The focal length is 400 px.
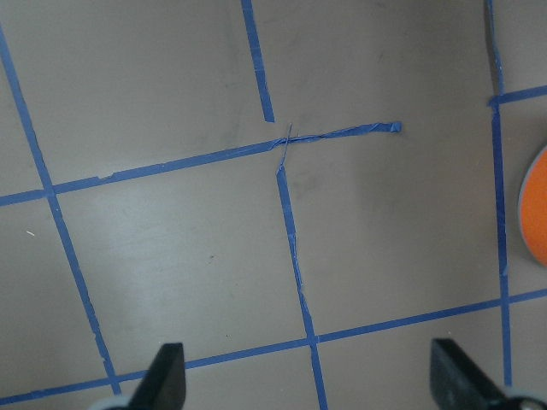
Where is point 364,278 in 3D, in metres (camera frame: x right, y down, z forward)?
(0.103, 0.082, 0.457)

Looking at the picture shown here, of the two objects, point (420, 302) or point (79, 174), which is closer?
point (79, 174)

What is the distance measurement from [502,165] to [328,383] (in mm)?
324

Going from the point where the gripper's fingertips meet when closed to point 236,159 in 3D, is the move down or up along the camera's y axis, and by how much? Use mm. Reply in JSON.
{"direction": "up", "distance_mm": 108}

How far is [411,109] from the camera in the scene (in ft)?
1.367

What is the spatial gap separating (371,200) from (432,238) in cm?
8.5

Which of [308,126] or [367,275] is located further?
[367,275]

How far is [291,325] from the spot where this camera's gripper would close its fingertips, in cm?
31.7

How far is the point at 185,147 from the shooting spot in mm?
417

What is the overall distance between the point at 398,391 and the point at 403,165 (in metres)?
0.283

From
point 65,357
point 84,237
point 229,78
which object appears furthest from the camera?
point 65,357

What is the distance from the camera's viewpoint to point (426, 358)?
483mm

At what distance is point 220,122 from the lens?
413 mm

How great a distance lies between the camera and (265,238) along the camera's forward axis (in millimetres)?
442

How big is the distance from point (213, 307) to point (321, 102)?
258mm

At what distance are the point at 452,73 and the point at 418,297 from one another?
0.826ft

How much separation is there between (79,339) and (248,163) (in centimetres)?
28.6

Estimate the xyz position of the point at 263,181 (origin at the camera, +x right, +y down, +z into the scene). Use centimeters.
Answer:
(-1.2, -2.7, 42.8)

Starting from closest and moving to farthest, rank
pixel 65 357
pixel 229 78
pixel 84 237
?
pixel 229 78 < pixel 84 237 < pixel 65 357

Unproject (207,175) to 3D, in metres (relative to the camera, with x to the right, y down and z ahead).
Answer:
(-0.072, -0.033, 0.424)

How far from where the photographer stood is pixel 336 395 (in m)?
0.490

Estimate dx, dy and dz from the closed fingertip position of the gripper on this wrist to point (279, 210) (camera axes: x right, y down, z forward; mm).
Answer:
(-7, -53, 275)

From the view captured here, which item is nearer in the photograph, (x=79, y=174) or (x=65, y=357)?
(x=79, y=174)

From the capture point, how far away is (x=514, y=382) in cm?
49.6

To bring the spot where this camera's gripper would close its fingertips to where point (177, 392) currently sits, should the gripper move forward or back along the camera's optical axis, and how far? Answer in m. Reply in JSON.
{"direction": "back", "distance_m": 0.026}

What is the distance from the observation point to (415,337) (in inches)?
18.75

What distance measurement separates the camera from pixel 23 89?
1.307ft
